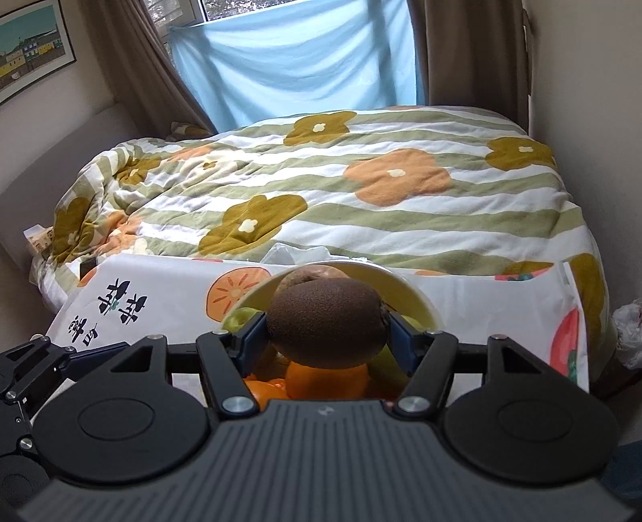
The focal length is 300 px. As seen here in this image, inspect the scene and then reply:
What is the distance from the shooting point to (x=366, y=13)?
3.559ft

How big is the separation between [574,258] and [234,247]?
0.75 m

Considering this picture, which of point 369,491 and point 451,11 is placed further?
point 451,11

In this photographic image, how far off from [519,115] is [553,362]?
126.6 cm

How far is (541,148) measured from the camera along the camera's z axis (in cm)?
71.2

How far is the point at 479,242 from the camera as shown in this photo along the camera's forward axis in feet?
1.75

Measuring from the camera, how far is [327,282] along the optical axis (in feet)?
0.43

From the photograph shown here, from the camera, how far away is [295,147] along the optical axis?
1.04m

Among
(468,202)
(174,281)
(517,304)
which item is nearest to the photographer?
(517,304)

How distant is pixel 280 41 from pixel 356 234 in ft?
3.98

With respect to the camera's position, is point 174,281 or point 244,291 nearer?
point 244,291

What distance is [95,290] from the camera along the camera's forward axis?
1.324 feet

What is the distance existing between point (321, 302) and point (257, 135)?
4.026ft

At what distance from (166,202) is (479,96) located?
1.39 meters

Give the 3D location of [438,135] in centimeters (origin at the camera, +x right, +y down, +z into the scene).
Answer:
(37.6, -36.5, 88.5)

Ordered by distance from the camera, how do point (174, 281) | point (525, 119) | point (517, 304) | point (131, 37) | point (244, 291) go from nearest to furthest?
point (517, 304)
point (244, 291)
point (174, 281)
point (525, 119)
point (131, 37)

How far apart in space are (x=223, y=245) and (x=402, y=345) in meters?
0.69

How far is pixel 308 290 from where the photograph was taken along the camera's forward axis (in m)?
0.13

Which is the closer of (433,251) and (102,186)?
(433,251)

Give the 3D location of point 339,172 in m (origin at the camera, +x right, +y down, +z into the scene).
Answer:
(0.044, -0.209, 0.834)

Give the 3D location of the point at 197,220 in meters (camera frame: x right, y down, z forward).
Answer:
(-0.393, -0.082, 0.870)

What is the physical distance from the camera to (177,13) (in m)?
1.15

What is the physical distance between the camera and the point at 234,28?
1.21m
